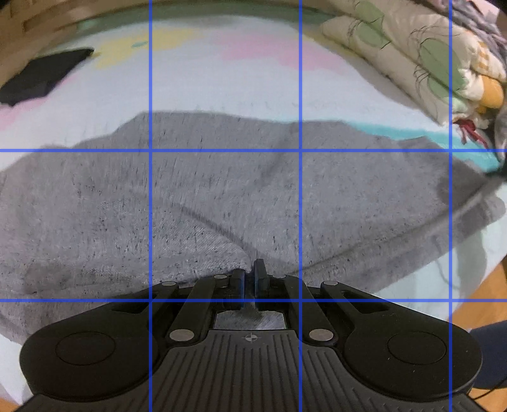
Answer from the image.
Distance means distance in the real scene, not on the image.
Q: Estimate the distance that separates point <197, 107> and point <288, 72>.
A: Roughly 213 mm.
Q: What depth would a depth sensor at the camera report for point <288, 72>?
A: It's 384 mm away.
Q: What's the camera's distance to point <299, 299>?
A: Estimated at 81 mm.
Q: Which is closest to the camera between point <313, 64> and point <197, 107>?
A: Point <197, 107> is nearer.
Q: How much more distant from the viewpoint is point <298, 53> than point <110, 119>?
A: Depth difference is 194 mm.
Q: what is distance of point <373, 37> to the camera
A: I'd say 418 mm.
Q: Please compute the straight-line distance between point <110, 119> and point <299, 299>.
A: Roughly 330 mm.
